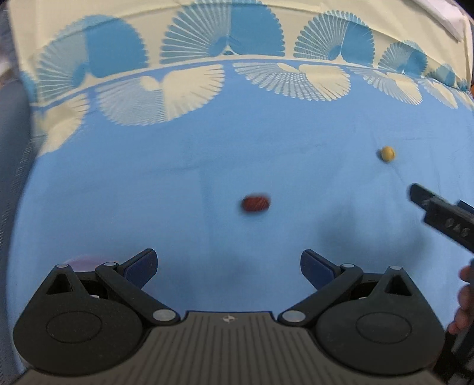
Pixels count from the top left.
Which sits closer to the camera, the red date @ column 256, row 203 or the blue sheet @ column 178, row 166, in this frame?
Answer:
The red date sits closer.
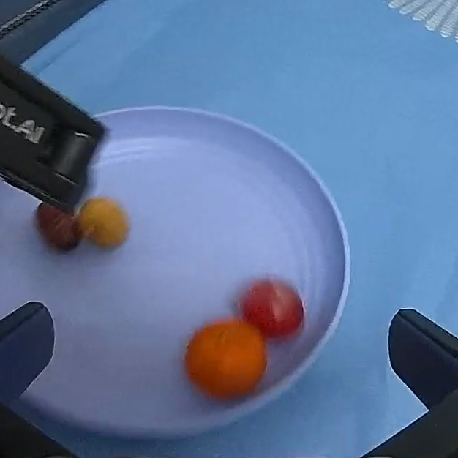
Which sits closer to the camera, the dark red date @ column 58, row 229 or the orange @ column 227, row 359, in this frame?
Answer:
The orange sits closer.
